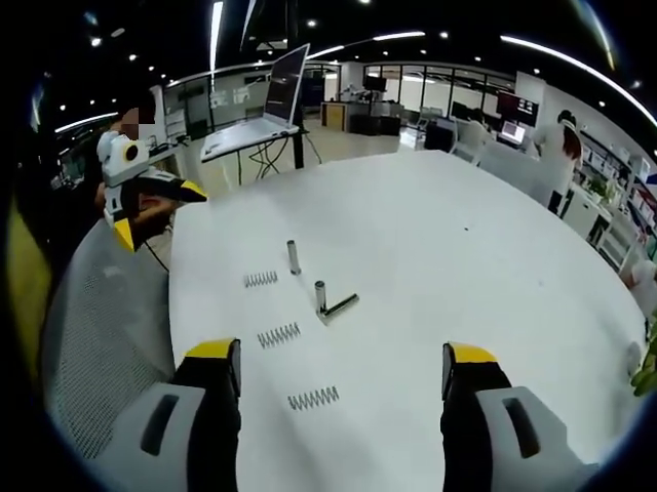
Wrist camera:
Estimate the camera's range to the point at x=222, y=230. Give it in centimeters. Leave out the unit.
41.6
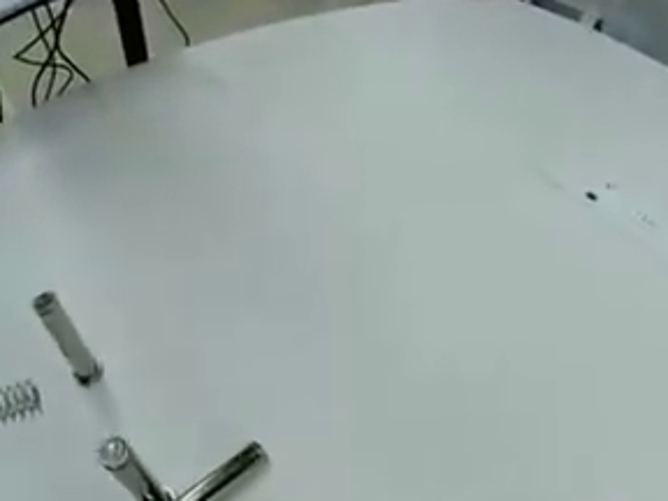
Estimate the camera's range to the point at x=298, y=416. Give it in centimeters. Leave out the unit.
21.6
